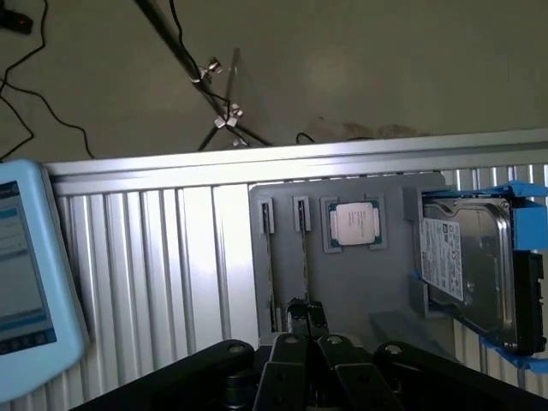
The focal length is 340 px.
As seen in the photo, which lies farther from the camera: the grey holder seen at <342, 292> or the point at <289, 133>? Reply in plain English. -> When the grey holder seen at <342, 292> and the point at <289, 133> are compared by camera distance, the farther is the point at <289, 133>.
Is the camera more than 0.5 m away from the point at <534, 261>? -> No.
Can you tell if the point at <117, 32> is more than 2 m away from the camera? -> No.
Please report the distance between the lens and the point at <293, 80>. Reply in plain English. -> In this image, the depth of the point at <293, 80> is roughly 1.22 m.
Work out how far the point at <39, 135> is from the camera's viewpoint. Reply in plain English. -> The point at <39, 135> has a depth from the camera of 1.24 m.
